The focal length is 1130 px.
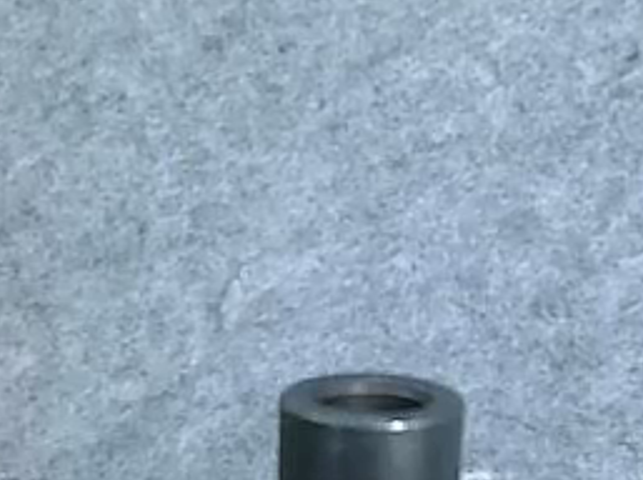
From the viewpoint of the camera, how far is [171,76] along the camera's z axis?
28.4 cm

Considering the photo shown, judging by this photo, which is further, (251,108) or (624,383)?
(251,108)

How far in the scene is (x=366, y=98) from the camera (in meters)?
0.271

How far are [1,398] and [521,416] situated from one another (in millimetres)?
114

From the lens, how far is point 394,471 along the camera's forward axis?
0.362 ft

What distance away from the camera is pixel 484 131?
262 mm

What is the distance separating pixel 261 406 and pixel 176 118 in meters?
0.077

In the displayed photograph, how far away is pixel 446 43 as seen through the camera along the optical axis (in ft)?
0.899

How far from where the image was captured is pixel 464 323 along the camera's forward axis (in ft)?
0.795

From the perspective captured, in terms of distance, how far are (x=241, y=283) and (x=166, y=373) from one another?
0.026 m

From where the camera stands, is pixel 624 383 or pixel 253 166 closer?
pixel 624 383

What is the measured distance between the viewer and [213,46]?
0.286 meters

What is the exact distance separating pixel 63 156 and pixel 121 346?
52 millimetres

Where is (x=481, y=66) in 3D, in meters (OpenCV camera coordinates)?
(0.038, -0.041, 0.269)

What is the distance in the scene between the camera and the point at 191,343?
0.825ft

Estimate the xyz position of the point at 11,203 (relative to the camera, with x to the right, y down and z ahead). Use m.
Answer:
(-0.072, -0.008, 0.275)
